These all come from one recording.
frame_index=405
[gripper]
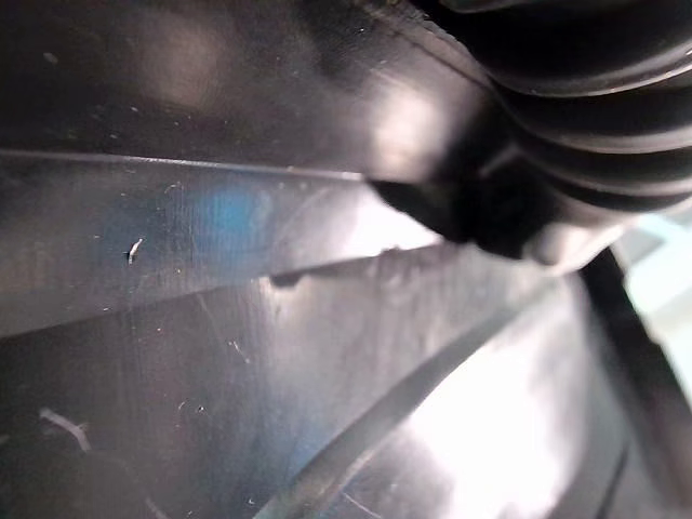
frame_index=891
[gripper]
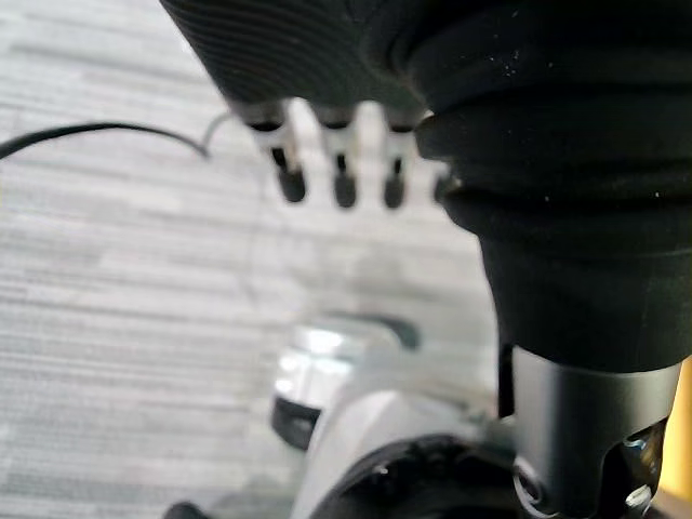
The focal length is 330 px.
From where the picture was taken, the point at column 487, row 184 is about 7.0 centimeters away.
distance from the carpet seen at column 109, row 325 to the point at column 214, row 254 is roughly 19.4 centimeters
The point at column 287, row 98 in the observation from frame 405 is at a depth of 6.1 centimeters.
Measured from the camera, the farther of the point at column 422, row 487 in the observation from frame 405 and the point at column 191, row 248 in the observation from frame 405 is the point at column 422, row 487 in the observation from frame 405.
